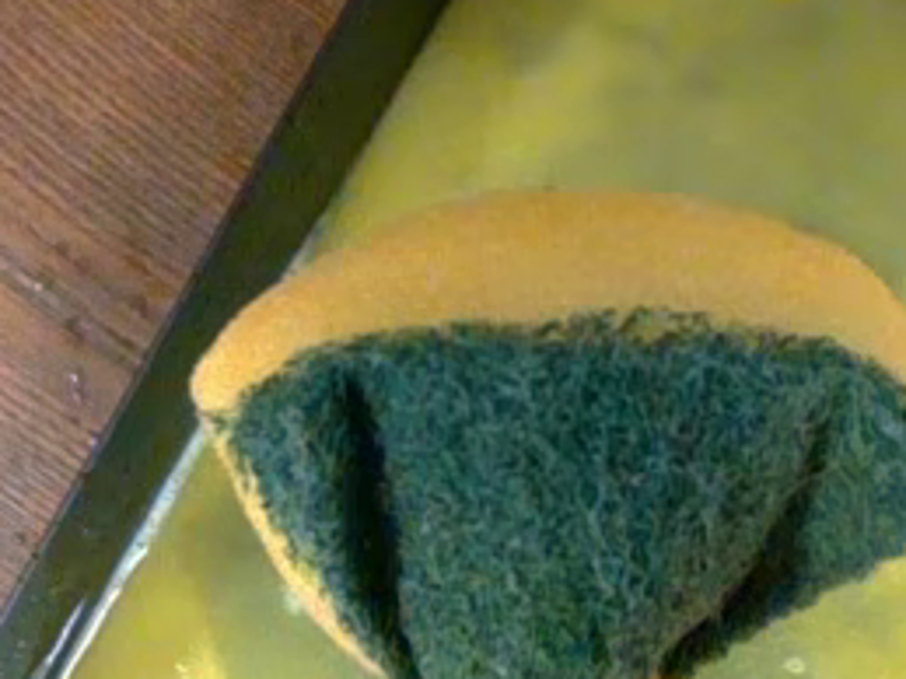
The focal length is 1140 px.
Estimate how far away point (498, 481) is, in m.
0.074
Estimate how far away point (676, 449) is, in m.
0.072
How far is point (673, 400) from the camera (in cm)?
7.2
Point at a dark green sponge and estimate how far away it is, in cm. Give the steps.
Position in the image: (575, 491)
Edges: (358, 643), (750, 332)
Size in pixels = √((750 - 358)² + (643 - 332)²) = 500 px
True size ≈ 3.3 cm
Depth = focal length · true size / size in pixels = 1140 · 3.3 / 500 = 7.5 cm
